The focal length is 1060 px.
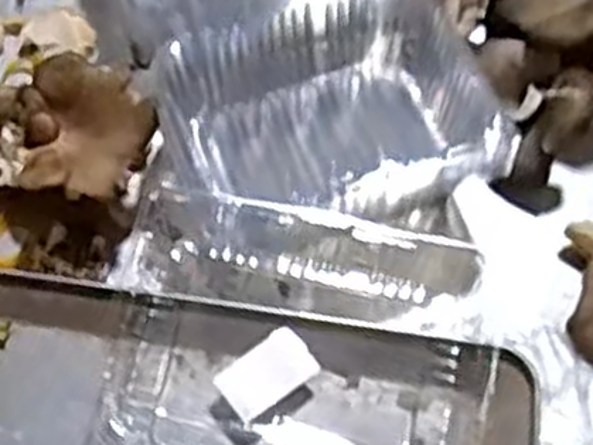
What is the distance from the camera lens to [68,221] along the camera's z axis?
68.5cm

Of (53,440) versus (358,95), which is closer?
(53,440)

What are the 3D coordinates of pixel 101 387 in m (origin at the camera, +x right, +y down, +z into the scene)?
(-0.102, 0.086, 0.547)

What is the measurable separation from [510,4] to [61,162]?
1.079ft

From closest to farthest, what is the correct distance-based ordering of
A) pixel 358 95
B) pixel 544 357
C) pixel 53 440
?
pixel 53 440 < pixel 544 357 < pixel 358 95

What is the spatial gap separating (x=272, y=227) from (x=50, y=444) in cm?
18.8

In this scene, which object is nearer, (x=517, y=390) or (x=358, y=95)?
(x=517, y=390)

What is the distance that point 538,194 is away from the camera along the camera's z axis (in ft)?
2.33

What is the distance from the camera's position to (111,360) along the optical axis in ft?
1.82

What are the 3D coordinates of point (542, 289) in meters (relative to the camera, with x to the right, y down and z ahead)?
(0.154, 0.043, 0.685)

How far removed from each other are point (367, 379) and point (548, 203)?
216 mm

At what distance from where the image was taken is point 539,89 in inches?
27.58

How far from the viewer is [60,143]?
0.66m

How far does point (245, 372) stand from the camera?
1.788 ft

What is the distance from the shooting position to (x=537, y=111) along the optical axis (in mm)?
694

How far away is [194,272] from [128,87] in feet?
0.41

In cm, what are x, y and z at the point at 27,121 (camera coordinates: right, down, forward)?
(-17.1, -6.5, 66.4)

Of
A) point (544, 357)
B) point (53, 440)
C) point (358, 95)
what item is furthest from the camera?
point (358, 95)

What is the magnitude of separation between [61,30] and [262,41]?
5.62 inches

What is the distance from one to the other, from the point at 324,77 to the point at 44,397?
0.959 feet

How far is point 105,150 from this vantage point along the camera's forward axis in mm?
649

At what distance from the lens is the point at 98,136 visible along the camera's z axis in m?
0.66

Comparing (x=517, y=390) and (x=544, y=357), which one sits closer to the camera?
(x=517, y=390)
